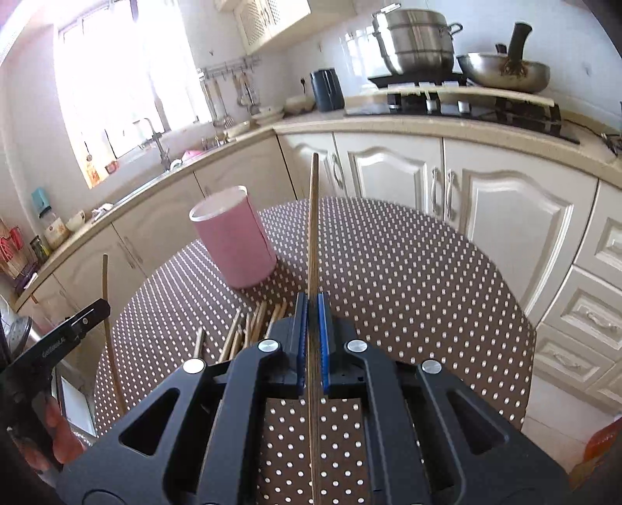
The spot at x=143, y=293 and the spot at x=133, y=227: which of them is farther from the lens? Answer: the spot at x=133, y=227
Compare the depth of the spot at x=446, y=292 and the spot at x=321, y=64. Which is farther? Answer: the spot at x=321, y=64
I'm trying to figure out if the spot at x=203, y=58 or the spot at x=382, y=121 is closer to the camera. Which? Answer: the spot at x=382, y=121
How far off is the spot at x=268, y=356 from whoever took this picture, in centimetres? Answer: 7.3 cm
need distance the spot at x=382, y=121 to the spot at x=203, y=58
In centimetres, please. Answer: 140.0 cm
